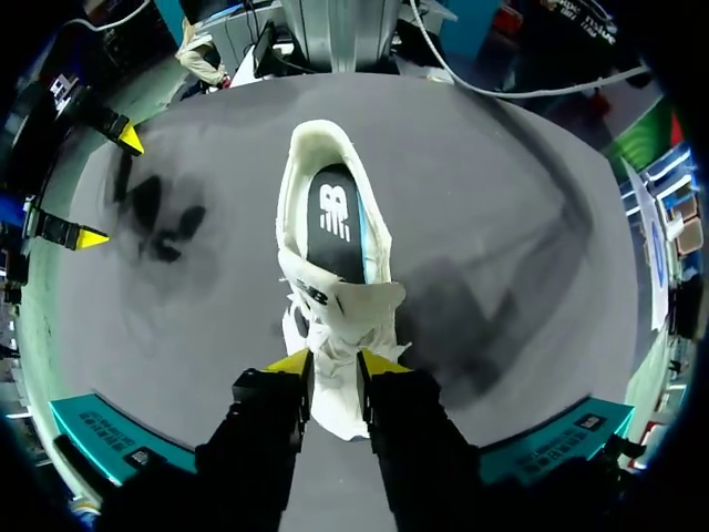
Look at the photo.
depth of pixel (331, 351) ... 16 cm
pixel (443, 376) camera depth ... 23 cm
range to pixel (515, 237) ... 27 cm
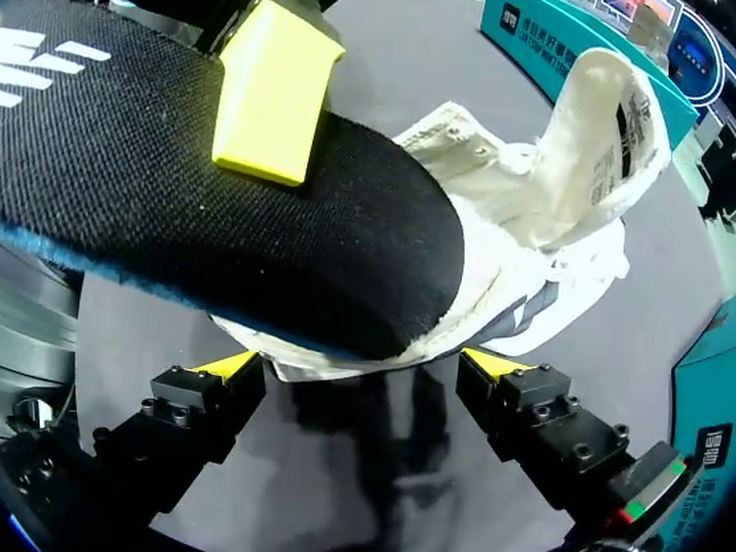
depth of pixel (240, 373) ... 9 cm
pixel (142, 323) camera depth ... 18 cm
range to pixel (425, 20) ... 39 cm
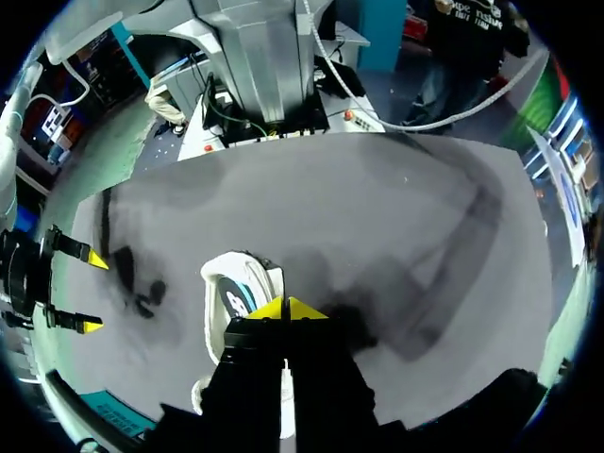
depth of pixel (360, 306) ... 26 cm
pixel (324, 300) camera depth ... 27 cm
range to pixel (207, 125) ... 72 cm
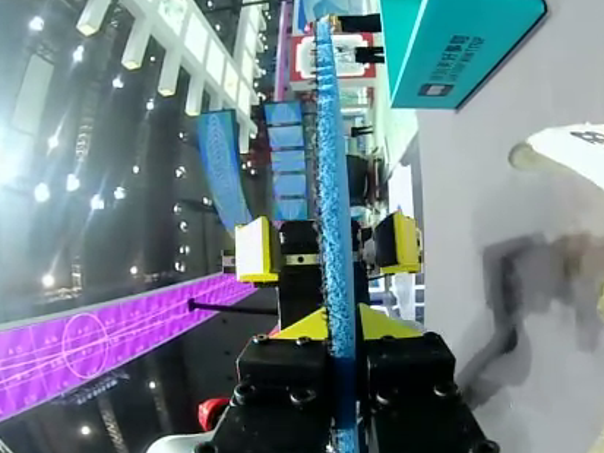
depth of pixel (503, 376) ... 36 cm
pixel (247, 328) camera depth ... 756 cm
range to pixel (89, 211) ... 471 cm
